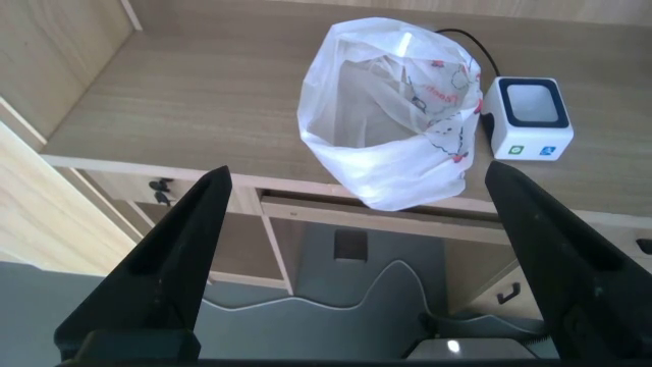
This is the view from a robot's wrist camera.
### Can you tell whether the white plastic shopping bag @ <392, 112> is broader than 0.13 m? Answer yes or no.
yes

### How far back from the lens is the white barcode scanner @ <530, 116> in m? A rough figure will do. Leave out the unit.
0.47

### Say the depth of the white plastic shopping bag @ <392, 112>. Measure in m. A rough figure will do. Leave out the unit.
0.54

